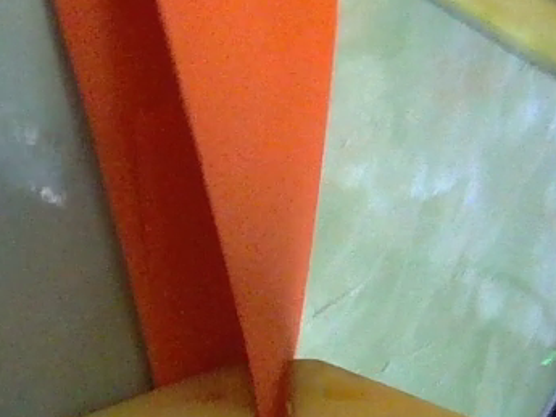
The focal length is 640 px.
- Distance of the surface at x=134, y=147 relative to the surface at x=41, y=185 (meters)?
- About 0.011 m
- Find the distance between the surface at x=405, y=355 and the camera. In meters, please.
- About 0.151 m
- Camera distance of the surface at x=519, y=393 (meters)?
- About 0.256 m
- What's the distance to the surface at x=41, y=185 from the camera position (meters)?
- About 0.062 m
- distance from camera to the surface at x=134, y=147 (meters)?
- About 0.068 m
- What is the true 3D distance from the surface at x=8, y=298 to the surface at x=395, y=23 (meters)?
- About 0.074 m
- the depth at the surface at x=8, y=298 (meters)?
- About 0.064 m
